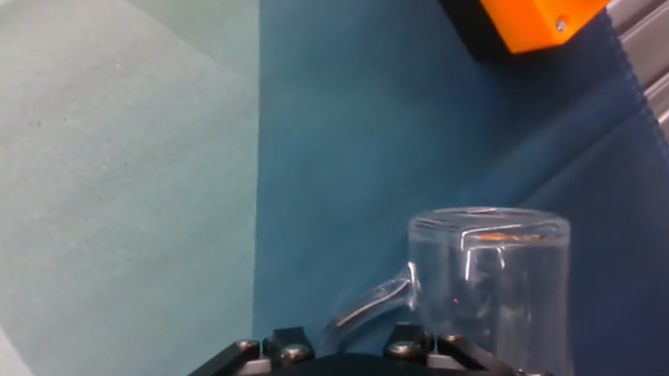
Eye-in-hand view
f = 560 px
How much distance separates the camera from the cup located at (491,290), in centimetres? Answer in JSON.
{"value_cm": 27.2}
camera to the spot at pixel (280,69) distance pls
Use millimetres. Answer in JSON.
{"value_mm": 264}
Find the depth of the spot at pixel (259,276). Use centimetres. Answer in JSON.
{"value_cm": 27.0}
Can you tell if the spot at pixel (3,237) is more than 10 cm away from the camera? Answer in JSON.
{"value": true}
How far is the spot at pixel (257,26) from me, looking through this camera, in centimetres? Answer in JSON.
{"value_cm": 25.9}
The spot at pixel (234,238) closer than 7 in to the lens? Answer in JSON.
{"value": false}
